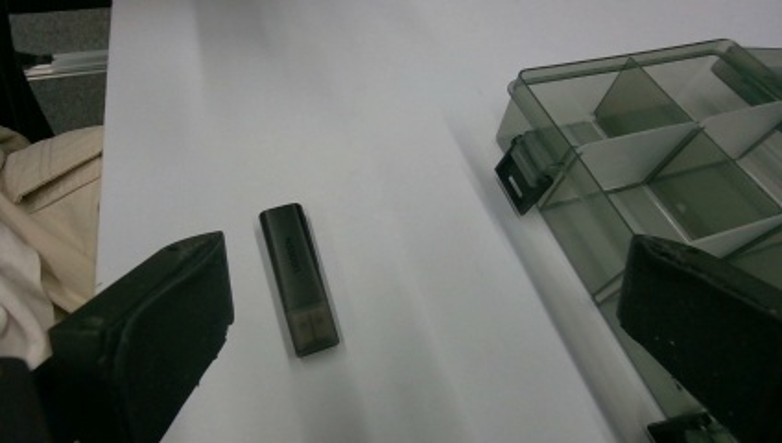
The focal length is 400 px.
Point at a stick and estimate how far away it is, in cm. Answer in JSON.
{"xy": [297, 277], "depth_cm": 15.3}
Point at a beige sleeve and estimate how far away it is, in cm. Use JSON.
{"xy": [37, 203], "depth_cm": 25.0}
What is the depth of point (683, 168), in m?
0.18
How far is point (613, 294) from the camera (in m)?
0.15
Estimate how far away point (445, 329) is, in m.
0.16
